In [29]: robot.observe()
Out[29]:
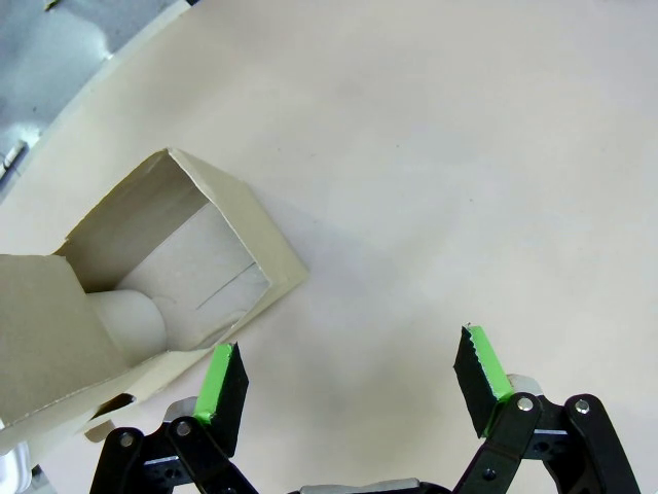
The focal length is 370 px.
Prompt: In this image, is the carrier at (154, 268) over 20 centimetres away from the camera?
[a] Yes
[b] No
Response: [a]

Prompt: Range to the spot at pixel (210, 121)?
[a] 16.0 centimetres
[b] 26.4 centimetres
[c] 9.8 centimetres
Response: [b]

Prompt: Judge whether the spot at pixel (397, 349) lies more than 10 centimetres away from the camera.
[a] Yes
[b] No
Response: [a]

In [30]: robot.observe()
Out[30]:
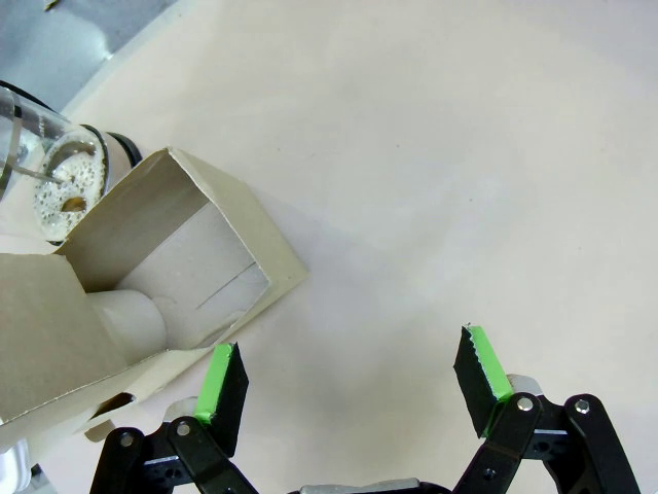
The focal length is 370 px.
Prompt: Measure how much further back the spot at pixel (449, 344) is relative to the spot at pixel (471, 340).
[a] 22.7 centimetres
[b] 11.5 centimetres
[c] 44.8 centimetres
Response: [b]

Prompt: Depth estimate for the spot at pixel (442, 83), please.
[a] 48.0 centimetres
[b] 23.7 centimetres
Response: [b]

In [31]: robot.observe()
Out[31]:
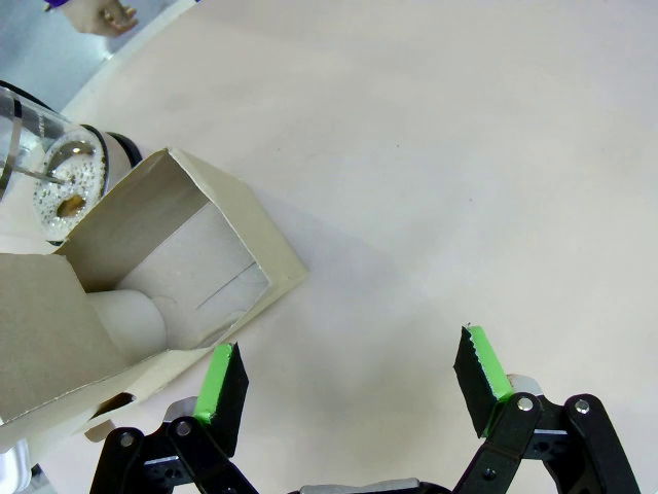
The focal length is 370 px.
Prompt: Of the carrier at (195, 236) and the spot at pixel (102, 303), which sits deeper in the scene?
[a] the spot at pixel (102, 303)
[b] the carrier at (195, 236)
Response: [b]

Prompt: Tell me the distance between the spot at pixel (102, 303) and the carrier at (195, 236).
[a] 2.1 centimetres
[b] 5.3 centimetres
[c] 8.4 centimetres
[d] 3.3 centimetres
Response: [c]

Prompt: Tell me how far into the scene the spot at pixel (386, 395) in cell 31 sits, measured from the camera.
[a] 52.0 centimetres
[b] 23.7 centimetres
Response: [b]

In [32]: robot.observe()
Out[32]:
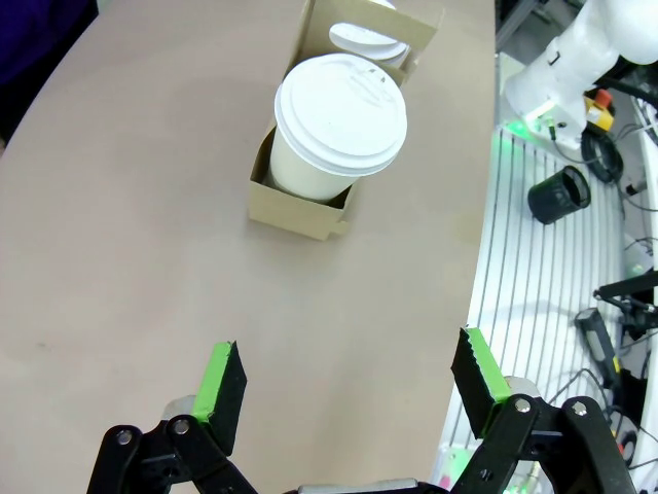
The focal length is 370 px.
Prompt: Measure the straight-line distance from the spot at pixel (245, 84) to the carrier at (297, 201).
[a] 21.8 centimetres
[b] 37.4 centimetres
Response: [a]

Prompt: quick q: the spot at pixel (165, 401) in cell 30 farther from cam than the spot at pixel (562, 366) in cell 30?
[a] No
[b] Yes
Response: [b]

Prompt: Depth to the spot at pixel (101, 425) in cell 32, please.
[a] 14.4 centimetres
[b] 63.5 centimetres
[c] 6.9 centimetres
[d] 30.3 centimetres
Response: [d]

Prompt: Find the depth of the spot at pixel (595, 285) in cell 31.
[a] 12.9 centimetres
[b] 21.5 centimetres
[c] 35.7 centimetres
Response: [b]

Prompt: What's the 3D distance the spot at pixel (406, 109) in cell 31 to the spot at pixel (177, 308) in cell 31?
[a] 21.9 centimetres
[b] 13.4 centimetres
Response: [a]

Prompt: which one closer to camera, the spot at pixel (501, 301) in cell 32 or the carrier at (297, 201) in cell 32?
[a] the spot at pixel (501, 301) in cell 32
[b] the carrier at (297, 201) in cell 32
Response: [b]

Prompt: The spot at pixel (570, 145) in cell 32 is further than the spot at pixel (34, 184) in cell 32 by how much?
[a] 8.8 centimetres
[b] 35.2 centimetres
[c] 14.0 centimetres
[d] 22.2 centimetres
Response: [b]

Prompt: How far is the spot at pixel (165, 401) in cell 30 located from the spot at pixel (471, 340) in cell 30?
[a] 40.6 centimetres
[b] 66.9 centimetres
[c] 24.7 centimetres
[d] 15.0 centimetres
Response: [c]

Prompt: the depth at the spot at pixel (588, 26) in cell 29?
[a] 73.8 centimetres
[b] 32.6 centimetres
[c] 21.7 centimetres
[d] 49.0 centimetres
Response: [c]

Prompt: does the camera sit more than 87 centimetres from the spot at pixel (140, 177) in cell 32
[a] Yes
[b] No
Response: [b]

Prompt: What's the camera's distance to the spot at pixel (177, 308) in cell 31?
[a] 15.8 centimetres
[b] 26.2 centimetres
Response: [b]

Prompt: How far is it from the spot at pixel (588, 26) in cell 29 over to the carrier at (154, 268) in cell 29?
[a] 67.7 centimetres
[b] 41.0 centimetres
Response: [b]

